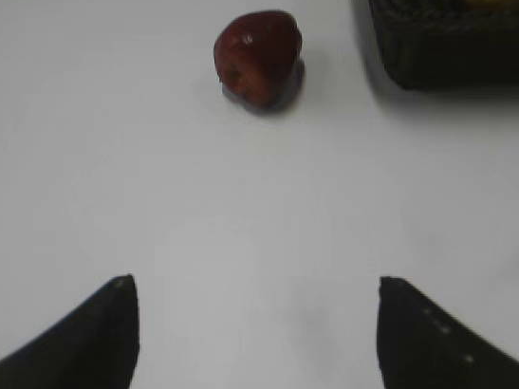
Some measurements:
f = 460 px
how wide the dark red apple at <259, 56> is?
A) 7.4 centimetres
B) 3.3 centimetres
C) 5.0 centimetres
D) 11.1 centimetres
A
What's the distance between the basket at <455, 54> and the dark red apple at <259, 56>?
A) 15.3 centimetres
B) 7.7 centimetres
A
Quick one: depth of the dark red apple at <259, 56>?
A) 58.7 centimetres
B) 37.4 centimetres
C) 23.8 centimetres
B
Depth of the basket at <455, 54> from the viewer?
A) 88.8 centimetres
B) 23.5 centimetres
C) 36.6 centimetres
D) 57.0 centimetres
C
